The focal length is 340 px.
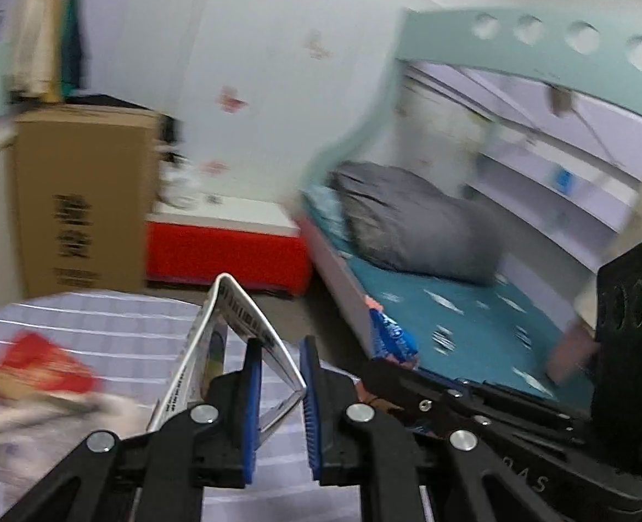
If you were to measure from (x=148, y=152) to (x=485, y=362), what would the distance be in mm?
1264

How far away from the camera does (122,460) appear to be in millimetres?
58

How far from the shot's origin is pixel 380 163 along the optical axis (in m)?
1.897

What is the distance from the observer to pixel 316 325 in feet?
5.404

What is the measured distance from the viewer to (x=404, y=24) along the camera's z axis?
1.479 m

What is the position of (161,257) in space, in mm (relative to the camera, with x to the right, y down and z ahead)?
(-690, -18, 1349)

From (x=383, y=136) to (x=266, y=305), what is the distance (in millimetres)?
1139

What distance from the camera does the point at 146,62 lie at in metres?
1.185

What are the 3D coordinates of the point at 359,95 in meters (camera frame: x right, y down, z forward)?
(0.224, -0.881, 1.645)

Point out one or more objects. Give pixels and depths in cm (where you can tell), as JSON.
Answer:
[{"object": "bed", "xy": [467, 313], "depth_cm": 132.3}, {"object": "brown cardboard box", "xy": [83, 198], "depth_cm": 79.0}, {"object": "red snack bag", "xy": [41, 370], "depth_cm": 19.3}, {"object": "crumpled pale paper", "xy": [56, 418]}, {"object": "blue wrapper", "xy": [389, 340]}, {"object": "flattened white carton", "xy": [230, 336]}]

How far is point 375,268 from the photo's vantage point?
1380mm

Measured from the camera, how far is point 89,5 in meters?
0.858

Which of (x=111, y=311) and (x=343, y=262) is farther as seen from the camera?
(x=343, y=262)

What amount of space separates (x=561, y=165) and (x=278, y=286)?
172.8 cm

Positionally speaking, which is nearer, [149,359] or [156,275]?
[149,359]

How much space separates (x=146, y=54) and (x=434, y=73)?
5.018 ft

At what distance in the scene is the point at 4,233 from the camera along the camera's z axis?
2.236 ft

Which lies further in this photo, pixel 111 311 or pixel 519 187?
pixel 519 187
